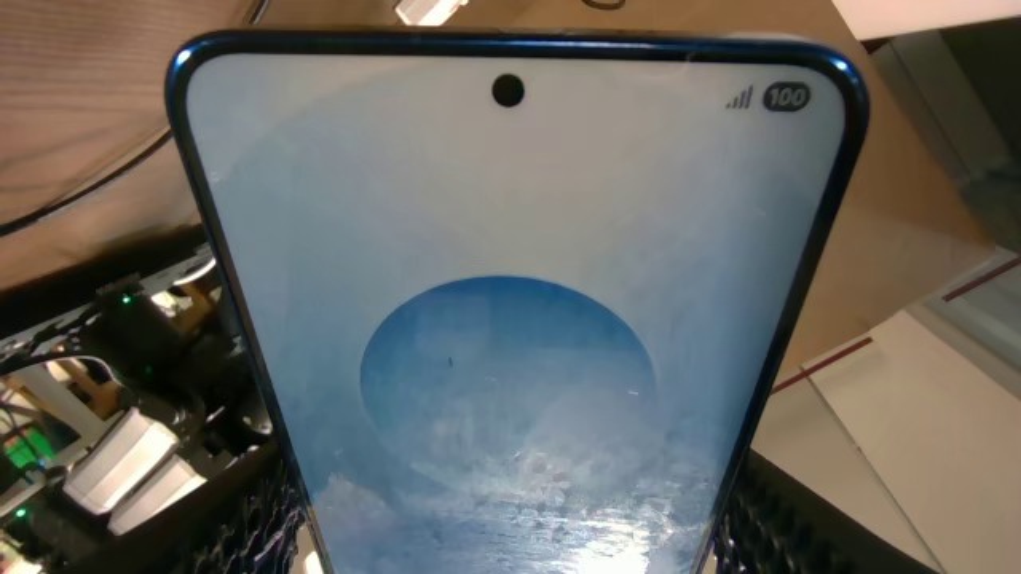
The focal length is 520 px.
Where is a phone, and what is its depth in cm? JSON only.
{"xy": [519, 214], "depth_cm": 6.6}
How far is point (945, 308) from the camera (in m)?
2.04
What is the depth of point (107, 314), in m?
0.44
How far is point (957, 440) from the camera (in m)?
1.77
